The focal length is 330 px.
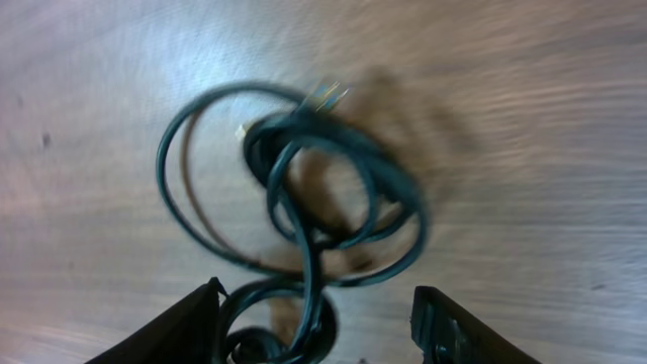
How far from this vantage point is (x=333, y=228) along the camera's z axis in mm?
187

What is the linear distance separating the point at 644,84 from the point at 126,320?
0.381m

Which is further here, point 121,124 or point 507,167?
point 121,124

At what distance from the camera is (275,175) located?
0.175 m

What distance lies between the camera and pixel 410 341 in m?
0.195

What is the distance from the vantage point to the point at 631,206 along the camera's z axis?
0.443 ft

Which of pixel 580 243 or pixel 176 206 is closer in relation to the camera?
pixel 580 243

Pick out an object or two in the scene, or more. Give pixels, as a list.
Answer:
- black cables (268,137)

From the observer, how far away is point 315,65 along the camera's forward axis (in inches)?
6.39

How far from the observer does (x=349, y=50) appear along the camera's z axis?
0.507 feet

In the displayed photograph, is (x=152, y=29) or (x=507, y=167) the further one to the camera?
(x=152, y=29)

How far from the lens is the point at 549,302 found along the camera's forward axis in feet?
0.522

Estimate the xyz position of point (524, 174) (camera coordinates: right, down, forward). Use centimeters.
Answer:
(9.1, -0.3, 14.5)

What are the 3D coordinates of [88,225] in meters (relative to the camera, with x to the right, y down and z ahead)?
(-0.193, 0.037, 0.271)

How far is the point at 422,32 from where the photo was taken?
0.142 metres

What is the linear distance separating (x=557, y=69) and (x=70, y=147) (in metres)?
0.309

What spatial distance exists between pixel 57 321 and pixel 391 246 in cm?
37.6

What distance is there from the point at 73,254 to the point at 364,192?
27.9cm
